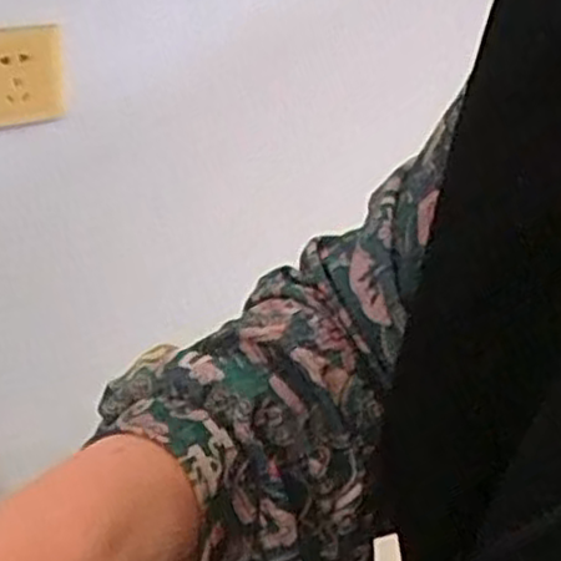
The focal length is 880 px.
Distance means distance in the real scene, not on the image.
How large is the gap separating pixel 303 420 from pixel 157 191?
0.673 m

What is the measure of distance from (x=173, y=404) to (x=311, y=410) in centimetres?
5.6

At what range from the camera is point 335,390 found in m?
0.332

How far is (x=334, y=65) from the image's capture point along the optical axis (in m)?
1.022

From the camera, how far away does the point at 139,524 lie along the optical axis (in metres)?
0.252

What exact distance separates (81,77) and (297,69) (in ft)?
0.950

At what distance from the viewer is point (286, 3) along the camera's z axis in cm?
90.3

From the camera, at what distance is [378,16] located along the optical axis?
1018 mm

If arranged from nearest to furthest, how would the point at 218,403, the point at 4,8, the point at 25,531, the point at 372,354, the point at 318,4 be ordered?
1. the point at 25,531
2. the point at 218,403
3. the point at 372,354
4. the point at 4,8
5. the point at 318,4

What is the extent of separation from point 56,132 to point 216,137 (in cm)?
20.7

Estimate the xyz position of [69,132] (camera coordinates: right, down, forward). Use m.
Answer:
(-0.199, -0.139, 0.825)

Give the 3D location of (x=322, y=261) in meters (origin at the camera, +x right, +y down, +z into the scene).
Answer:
(0.017, -0.008, 0.372)

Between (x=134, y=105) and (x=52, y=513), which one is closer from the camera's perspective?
(x=52, y=513)

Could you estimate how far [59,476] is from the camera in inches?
10.09

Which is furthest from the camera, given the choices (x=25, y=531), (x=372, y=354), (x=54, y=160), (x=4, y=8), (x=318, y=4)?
(x=318, y=4)

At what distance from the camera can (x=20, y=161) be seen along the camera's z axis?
2.689 ft

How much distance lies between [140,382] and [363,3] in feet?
2.527

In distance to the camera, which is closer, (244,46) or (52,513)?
(52,513)

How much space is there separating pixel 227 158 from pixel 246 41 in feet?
0.478

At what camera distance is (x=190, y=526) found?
10.54 inches

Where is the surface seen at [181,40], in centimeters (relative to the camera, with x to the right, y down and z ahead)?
(-9.3, -22.5, 82.8)

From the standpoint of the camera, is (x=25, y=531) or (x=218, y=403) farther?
(x=218, y=403)

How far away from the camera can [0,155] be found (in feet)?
2.628
